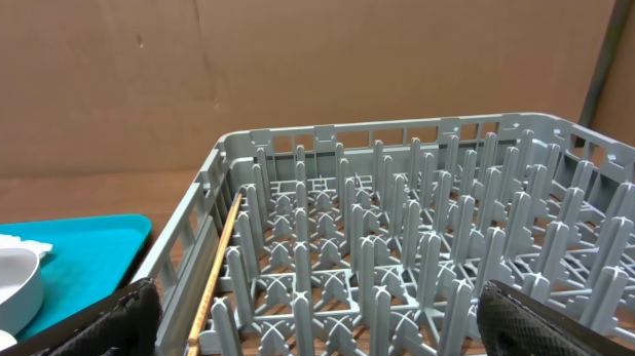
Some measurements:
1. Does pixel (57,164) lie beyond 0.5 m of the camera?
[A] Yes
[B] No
[A] Yes
